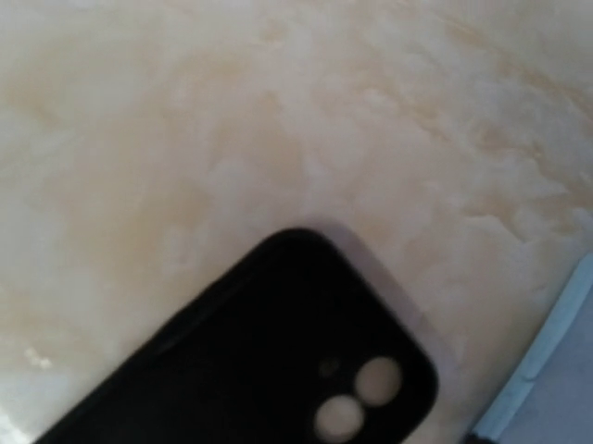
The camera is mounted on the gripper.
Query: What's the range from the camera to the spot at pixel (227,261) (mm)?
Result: about 144 millimeters
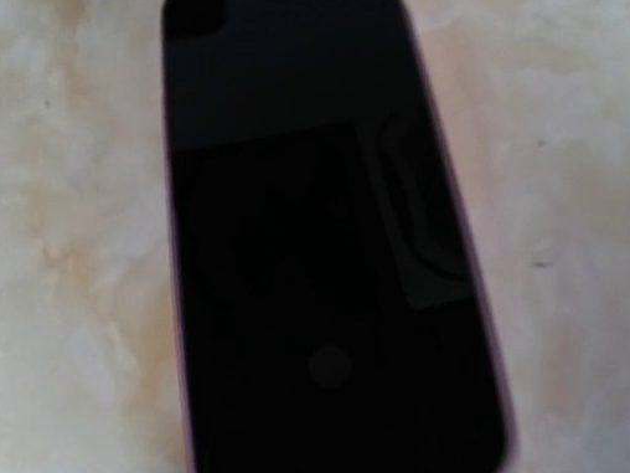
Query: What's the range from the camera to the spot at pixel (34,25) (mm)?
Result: about 174 millimeters
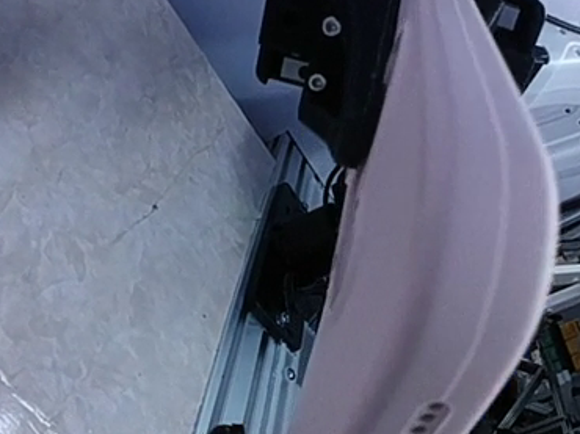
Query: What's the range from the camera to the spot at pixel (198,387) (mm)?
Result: about 347 millimeters
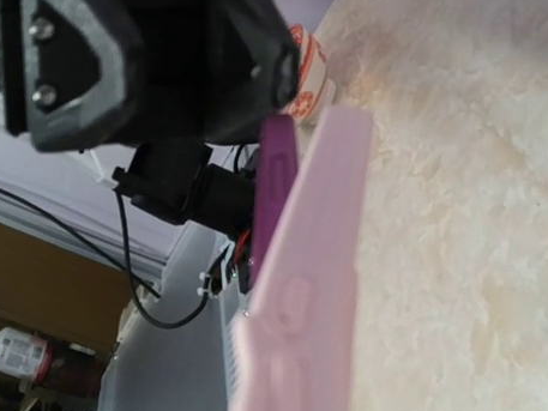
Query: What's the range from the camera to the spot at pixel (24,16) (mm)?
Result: about 183 millimeters
